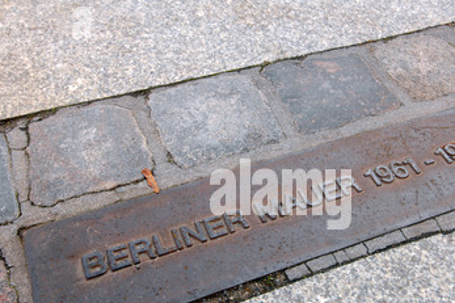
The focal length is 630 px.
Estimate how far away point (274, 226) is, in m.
0.758
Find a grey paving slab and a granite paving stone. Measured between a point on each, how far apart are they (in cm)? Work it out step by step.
Grey paving slab: pixel (213, 120), depth ≈ 85.1 cm
Granite paving stone: pixel (328, 91), depth ≈ 90.1 cm
Offset in the image plane ≈ 16.7 cm
Depth offset = 90.1 - 85.1 = 5.0 cm
Straight-line distance = √(offset in the image plane² + depth offset²) = √(16.7² + 5.0²) = 17.4 cm
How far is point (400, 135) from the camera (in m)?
0.857
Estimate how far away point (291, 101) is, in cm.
88.4
